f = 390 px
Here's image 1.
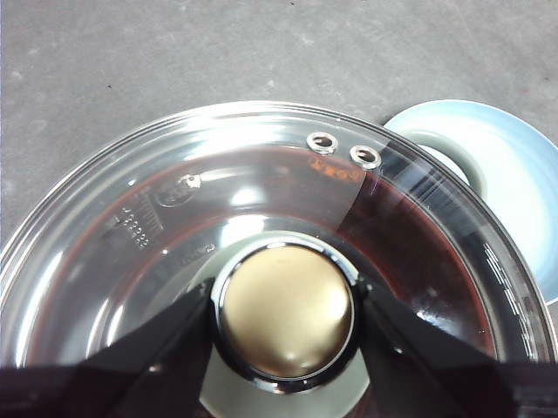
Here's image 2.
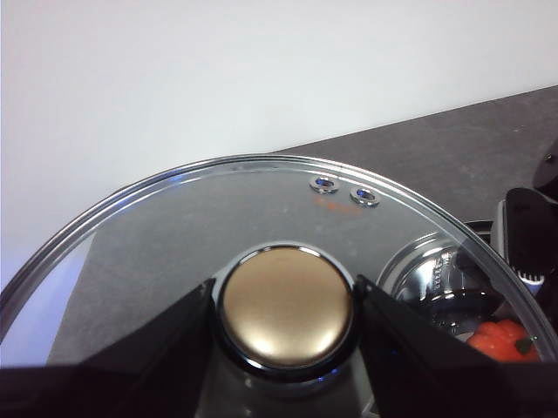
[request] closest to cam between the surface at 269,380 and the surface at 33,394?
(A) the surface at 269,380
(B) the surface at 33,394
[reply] B
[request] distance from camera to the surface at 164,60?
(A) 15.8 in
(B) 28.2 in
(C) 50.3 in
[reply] B
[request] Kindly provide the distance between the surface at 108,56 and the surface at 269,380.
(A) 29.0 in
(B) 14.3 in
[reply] A
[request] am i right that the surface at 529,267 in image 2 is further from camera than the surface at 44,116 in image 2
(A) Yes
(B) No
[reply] B
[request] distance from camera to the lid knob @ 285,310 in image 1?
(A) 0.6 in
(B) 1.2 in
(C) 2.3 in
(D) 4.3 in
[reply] D
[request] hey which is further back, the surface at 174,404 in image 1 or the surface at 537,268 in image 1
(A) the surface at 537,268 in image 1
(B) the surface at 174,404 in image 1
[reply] A
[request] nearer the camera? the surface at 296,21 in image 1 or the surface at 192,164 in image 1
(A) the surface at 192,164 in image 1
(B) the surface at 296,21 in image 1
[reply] A
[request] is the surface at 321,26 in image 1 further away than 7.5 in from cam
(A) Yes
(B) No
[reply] A
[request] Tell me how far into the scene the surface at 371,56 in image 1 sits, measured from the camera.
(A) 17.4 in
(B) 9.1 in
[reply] A
